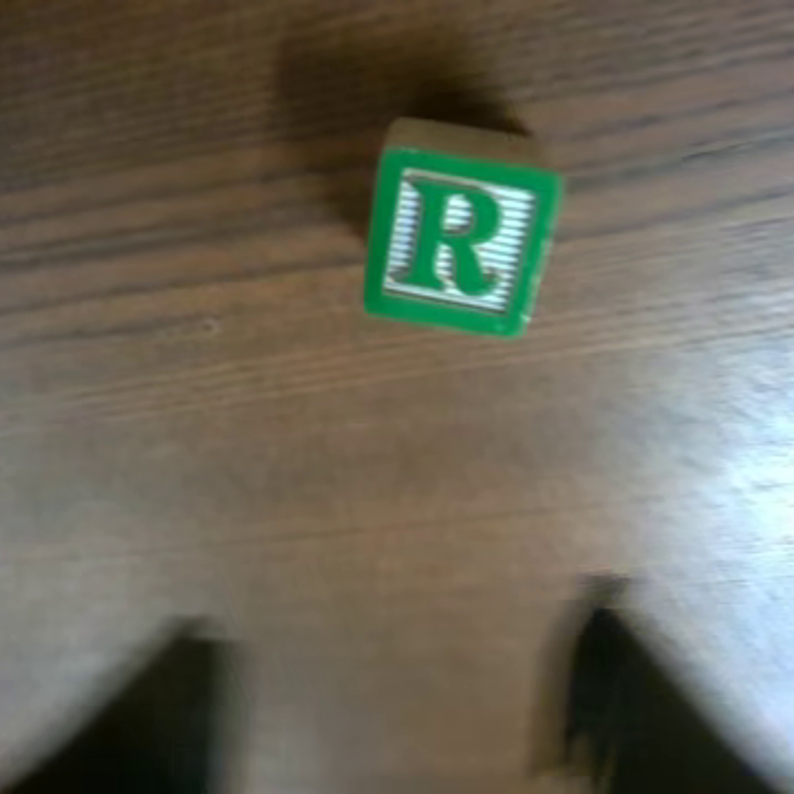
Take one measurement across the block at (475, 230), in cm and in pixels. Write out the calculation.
True size ≈ 3.0 cm
Edges: (373, 212), (549, 243)
Size in pixels = sqrt((549 - 373)^2 + (243 - 212)^2) = 179 px
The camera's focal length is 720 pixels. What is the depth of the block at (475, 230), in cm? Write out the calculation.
Distance from the camera = focal length * true size / size in pixels = 720 * 3.0 / 179 = 12.1 cm
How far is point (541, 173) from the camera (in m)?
0.117
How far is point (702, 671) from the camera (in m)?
0.210
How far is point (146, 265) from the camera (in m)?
0.165
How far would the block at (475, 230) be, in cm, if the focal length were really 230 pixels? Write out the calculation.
Distance from the camera = focal length * true size / size in pixels = 230 * 3.0 / 179 = 3.9 cm
